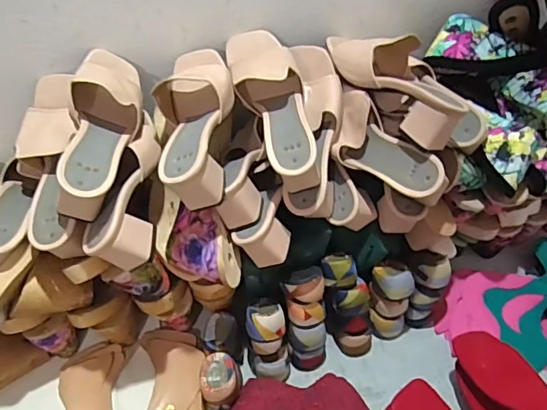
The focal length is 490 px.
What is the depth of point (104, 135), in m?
0.540
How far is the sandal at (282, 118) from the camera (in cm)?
62.5
